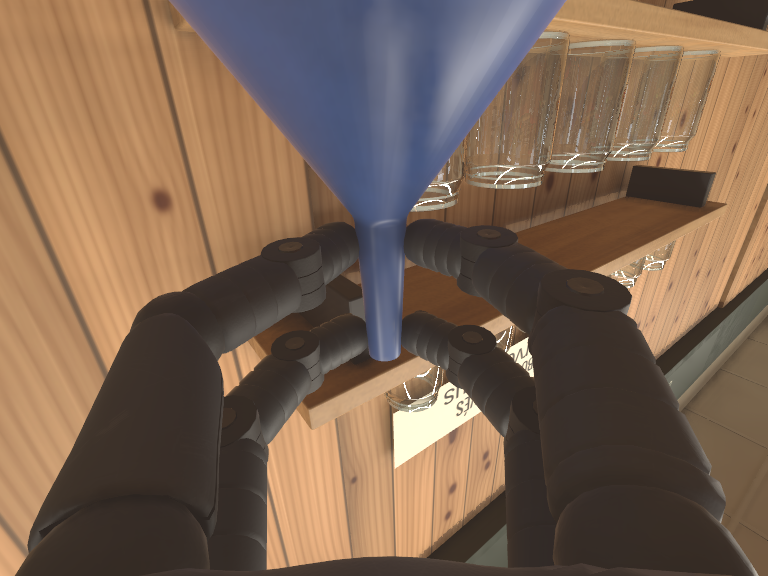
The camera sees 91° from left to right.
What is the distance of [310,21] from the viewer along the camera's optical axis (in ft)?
0.217

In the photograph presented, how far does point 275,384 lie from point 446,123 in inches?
3.33

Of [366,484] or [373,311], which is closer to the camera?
[373,311]

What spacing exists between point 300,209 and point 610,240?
44.2 cm

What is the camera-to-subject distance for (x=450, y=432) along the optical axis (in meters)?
0.725

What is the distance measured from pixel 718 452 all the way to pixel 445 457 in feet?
6.954

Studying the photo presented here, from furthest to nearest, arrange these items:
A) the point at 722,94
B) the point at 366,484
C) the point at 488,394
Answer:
the point at 722,94
the point at 366,484
the point at 488,394

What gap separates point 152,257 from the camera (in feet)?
1.007

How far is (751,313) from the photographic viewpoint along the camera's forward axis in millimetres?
2133

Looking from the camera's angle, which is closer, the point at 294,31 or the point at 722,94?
the point at 294,31

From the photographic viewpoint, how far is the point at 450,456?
0.758 m

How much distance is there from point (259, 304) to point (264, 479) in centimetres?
4.3

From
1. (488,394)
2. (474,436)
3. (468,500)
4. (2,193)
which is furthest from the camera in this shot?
(468,500)

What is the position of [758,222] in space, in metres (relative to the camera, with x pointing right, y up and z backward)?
(1.594, 0.279, -1.608)

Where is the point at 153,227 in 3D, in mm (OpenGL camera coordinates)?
(-183, 48, -300)

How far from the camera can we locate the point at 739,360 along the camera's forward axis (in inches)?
104.45

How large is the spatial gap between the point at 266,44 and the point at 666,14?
456mm

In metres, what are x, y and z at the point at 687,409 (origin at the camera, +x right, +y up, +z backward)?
(1.815, -0.727, -2.259)

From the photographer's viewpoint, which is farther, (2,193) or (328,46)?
(2,193)

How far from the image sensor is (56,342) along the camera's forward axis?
0.946ft

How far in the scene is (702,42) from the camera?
0.432 meters

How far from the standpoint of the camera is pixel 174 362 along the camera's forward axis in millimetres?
63

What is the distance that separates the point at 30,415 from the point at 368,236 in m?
0.344
